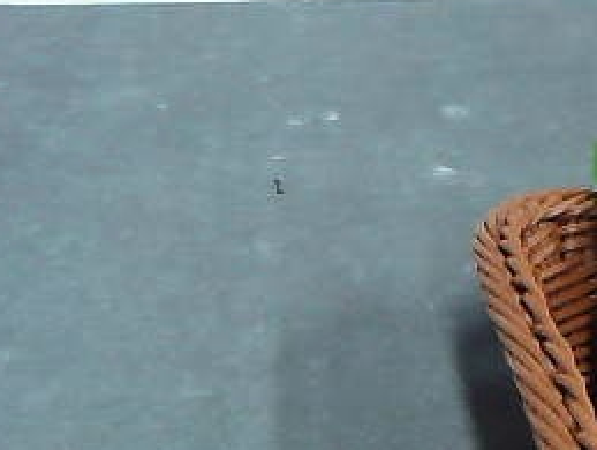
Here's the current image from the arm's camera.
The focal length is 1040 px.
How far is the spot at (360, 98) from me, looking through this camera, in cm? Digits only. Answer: 57.8
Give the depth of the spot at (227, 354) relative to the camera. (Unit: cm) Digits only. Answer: 36.6
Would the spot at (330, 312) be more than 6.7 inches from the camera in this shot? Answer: Yes
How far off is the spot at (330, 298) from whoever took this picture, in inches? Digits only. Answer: 15.6
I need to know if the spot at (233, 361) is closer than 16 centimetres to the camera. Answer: No
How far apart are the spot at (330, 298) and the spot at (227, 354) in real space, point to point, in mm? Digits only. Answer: 51
